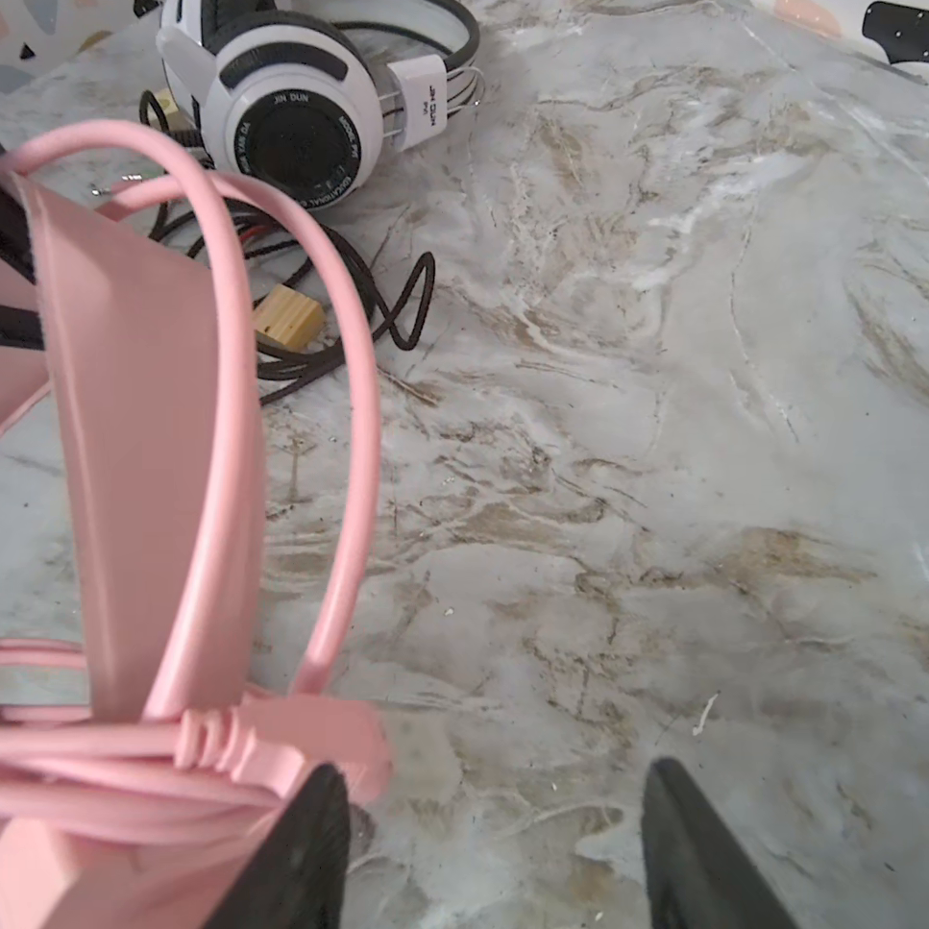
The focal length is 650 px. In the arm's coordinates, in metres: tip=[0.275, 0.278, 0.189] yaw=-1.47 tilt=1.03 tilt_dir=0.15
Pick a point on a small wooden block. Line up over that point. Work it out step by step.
Small wooden block: pixel (290, 317)
Where the gripper would land: (527, 835)
Offset right in the image ≈ -0.119 m
Offset up in the image ≈ 0.226 m
Image right, in the arm's axes = (cos(yaw), sin(yaw)) = (cos(-1.47), sin(-1.47)) = (0.101, -0.995)
Image up, in the arm's axes = (-sin(yaw), cos(yaw)) = (0.995, 0.101)
Move = offset right * image right + offset up * image up = -0.119 * (0.101, -0.995) + 0.226 * (0.995, 0.101) = (0.213, 0.141) m
Target = tip + move = (0.275, 0.278) + (0.213, 0.141) = (0.488, 0.419) m
Distance to move = sqrt(0.213^2 + 0.141^2) = 0.255 m
Lined up before the move (within 0.02 m)? 0.255 >= 0.02, so no
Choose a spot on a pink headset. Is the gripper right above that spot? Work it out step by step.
Pink headset: pixel (53, 837)
Where the gripper would land: (527, 835)
Offset right in the image ≈ -0.067 m
Offset up in the image ≈ -0.004 m
Image right, in the arm's axes = (cos(yaw), sin(yaw)) = (cos(-1.47), sin(-1.47)) = (0.101, -0.995)
Image up, in the arm's axes = (-sin(yaw), cos(yaw)) = (0.995, 0.101)
Move = offset right * image right + offset up * image up = -0.067 * (0.101, -0.995) + (-0.004) * (0.995, 0.101) = (-0.011, 0.066) m
Target = tip + move = (0.275, 0.278) + (-0.011, 0.066) = (0.264, 0.344) m
Distance to move = sqrt((-0.011)^2 + 0.066^2) = 0.067 m
Lined up (within 0.02 m)? 0.067 >= 0.02, so no
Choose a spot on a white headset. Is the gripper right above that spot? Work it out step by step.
White headset: pixel (271, 81)
Where the gripper would land: (527, 835)
Offset right in the image ≈ -0.115 m
Offset up in the image ≈ 0.305 m
Image right, in the arm's axes = (cos(yaw), sin(yaw)) = (cos(-1.47), sin(-1.47)) = (0.101, -0.995)
Image up, in the arm's axes = (-sin(yaw), cos(yaw)) = (0.995, 0.101)
Move = offset right * image right + offset up * image up = -0.115 * (0.101, -0.995) + 0.305 * (0.995, 0.101) = (0.292, 0.145) m
Target = tip + move = (0.275, 0.278) + (0.292, 0.145) = (0.567, 0.423) m
Distance to move = sqrt(0.292^2 + 0.145^2) = 0.326 m
Lined up (within 0.02 m)? 0.326 >= 0.02, so no
